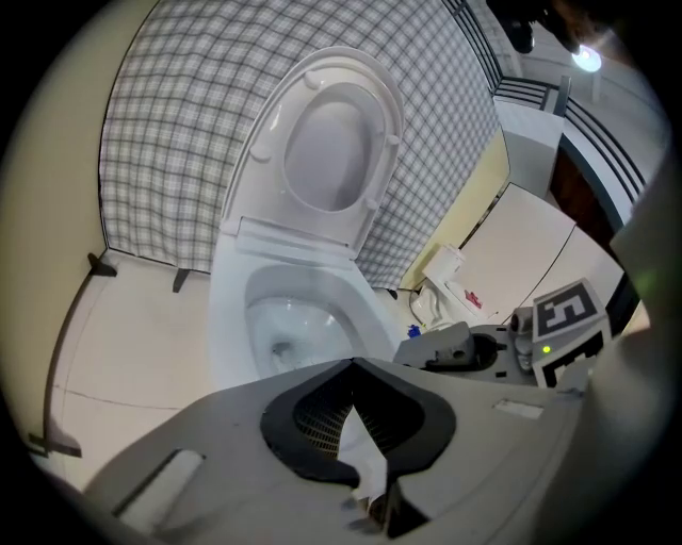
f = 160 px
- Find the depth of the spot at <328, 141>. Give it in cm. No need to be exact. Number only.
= 33
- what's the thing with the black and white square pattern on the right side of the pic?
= a box-like block with a printed marker
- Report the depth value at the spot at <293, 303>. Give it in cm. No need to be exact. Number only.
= 43
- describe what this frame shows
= A fisheye view over a gripper facing a white toilet with its lid up, in front of a grey and white plaid panel in a mock bathroom.
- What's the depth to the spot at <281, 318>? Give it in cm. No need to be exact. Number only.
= 41
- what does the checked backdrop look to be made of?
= It looks like plaid fabric, or a sheet printed to look like it.
